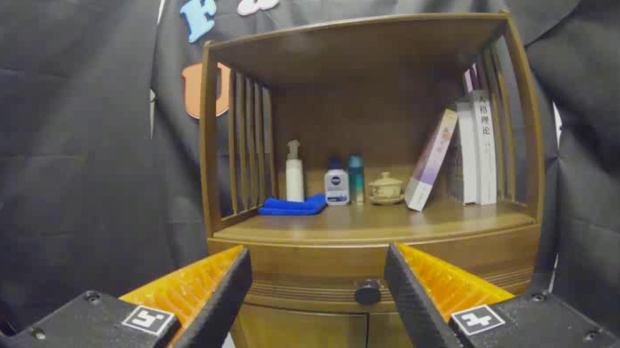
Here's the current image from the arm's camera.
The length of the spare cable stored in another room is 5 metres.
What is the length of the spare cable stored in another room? The spare cable is 5 metres long.
distance camera the cabinet at 367,344
Use cm. Roughly 40.5 cm.
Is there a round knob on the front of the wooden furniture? Yes, there is a dark round knob on its front.
Please tell me whether point 553,107 or the spot at 367,222 is farther from the camera. Point 553,107, it's more distant.
The drawer at 296,277 — depth? Use cm. It's 43.4 cm away.
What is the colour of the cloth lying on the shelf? The cloth is blue.
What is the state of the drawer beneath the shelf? Shut
